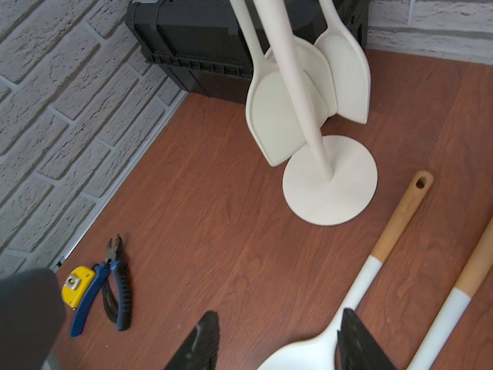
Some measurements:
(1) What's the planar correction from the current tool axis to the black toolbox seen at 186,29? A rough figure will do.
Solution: Move the gripper 6 in to the left and 5 in up.
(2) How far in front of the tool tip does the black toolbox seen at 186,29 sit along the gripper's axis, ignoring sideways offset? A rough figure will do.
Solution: Around 15 in to go.
